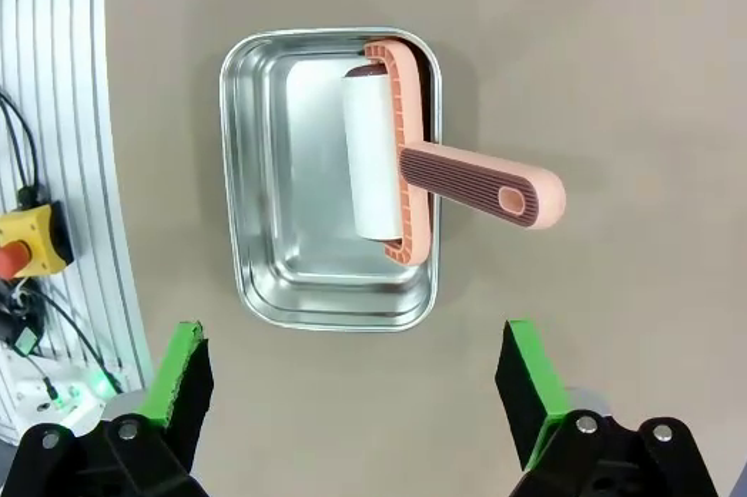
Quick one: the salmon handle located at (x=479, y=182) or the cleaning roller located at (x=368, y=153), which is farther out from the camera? the cleaning roller
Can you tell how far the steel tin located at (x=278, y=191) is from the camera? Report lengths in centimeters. 35.7 centimeters
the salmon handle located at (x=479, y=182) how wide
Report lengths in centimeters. 2.4 centimeters
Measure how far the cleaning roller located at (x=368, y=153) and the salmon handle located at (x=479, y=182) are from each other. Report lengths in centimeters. 9.7 centimeters
